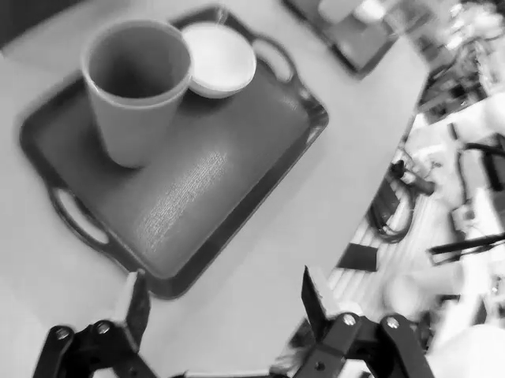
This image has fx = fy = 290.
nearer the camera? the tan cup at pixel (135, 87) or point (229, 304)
tan cup at pixel (135, 87)
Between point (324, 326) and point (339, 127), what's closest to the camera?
point (324, 326)
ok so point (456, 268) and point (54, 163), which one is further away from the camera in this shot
point (456, 268)
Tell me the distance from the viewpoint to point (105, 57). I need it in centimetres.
20.2
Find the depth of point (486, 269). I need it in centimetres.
81.6
